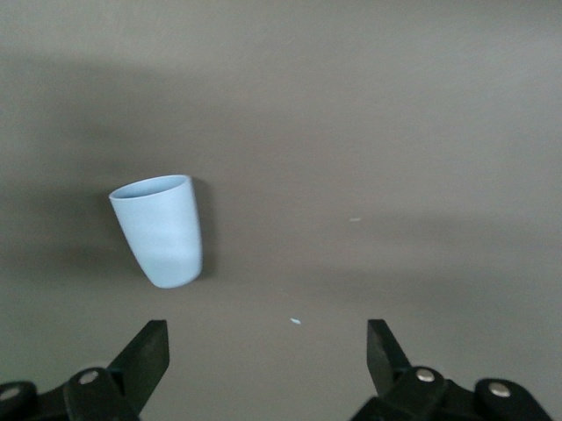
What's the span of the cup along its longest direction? 12.3 cm.
